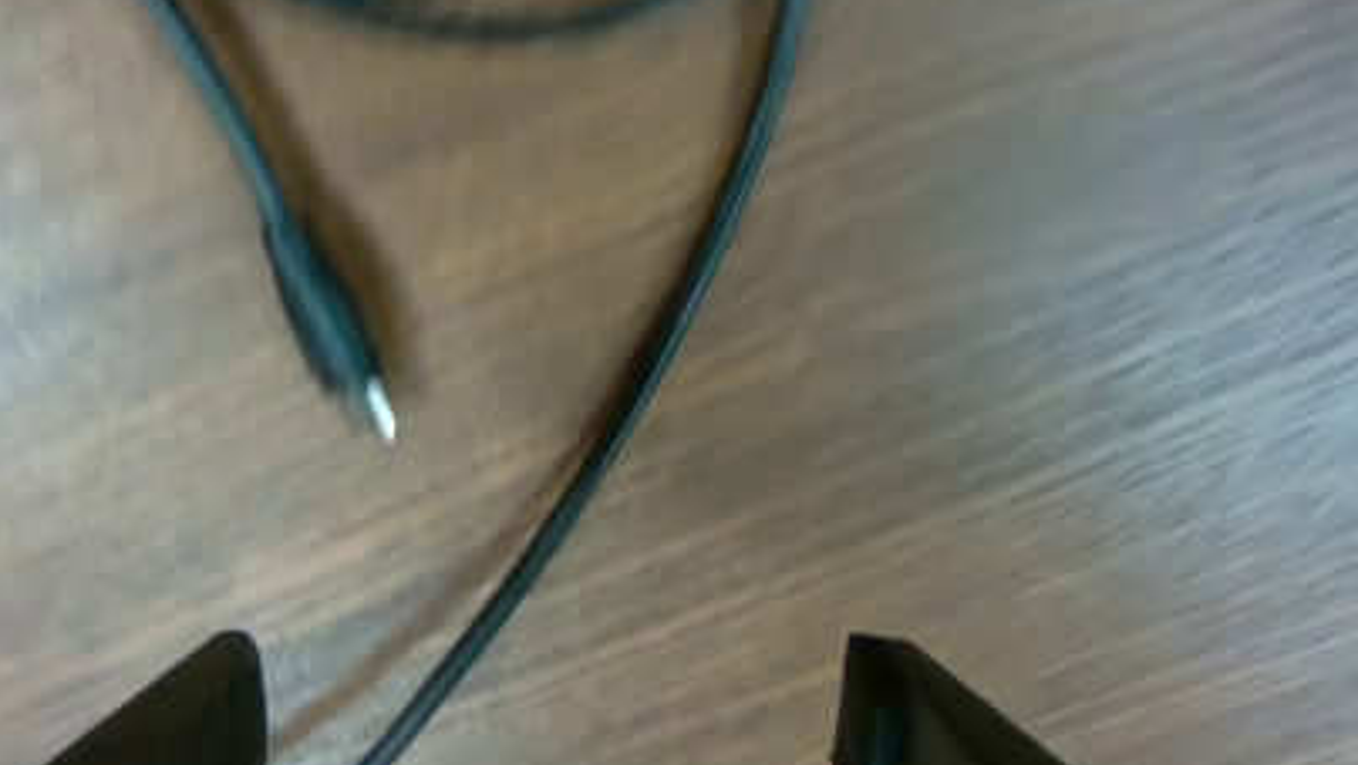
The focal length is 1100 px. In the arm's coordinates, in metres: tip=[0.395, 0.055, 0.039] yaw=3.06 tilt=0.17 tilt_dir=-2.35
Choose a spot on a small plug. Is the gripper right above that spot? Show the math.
Small plug: pixel (321, 308)
Spot straight below the gripper: (528, 445)
Error right in the picture ≈ -0.025 m
Error up in the picture ≈ 0.020 m
Picture right, in the arm's axes = (cos(yaw), sin(yaw)) = (cos(3.06), sin(3.06)) = (-0.997, 0.082)
Picture up, in the arm's axes = (-sin(yaw), cos(yaw)) = (-0.082, -0.997)
Move = error right · picture right + error up · picture up = -0.025 · (-0.997, 0.082) + 0.020 · (-0.082, -0.997) = (0.023, -0.022) m
Goal = tip + move = (0.395, 0.055) + (0.023, -0.022) = (0.418, 0.033) m
Distance to move = √(0.023² + (-0.022)²) = 0.032 m
Lined up (within 0.02 m)? 0.032 ≥ 0.02, so no
